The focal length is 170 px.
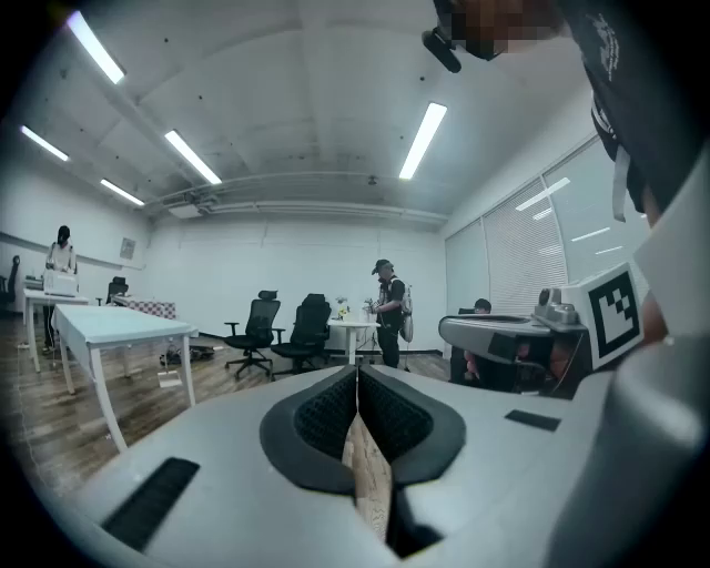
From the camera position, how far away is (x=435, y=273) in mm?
3283

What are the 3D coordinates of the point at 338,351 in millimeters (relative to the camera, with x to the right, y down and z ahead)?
(-324, 1280, 3036)

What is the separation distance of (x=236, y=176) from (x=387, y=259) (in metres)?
3.694

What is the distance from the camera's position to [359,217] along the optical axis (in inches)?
133.83

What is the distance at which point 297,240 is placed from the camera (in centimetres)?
325.3

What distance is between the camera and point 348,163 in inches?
114.51

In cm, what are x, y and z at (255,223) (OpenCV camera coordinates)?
(-219.9, -132.4, 323.9)

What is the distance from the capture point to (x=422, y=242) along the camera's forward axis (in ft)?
11.106

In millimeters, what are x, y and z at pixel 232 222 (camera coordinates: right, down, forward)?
(-2827, -1407, 3200)

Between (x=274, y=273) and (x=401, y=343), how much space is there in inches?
111.53

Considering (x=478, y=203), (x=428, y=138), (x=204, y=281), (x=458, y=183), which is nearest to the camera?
(x=428, y=138)

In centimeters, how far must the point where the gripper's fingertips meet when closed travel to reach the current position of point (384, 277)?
219.4

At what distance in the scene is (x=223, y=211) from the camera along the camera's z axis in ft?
9.093

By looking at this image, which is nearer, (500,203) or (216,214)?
(500,203)

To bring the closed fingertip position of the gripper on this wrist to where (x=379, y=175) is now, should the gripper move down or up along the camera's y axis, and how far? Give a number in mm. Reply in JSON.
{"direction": "up", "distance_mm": 1695}

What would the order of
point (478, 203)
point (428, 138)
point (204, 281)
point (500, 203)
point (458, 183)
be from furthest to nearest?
point (204, 281) → point (458, 183) → point (478, 203) → point (500, 203) → point (428, 138)

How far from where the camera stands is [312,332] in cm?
213.7

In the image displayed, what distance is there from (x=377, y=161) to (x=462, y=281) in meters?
2.740

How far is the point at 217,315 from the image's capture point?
292.2cm

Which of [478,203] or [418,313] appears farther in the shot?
[418,313]

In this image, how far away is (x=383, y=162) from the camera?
2833 millimetres

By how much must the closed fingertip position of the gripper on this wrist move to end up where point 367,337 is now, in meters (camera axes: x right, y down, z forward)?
(0.216, 0.985, 3.004)

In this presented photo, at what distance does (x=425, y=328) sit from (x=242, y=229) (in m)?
4.432

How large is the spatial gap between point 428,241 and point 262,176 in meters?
3.403

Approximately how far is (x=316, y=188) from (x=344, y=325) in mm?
2950

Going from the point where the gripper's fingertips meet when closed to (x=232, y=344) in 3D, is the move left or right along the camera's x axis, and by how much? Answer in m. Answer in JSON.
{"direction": "left", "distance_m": 1.480}

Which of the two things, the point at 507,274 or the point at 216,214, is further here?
the point at 216,214
